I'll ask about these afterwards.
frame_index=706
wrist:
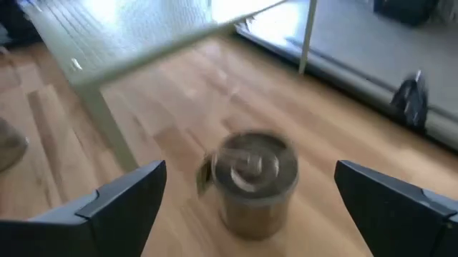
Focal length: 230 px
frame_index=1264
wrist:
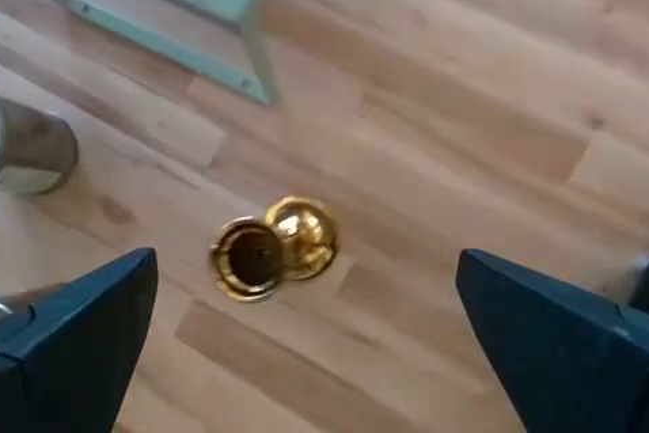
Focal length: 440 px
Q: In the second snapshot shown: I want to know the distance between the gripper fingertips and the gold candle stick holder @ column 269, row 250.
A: 6.8 centimetres
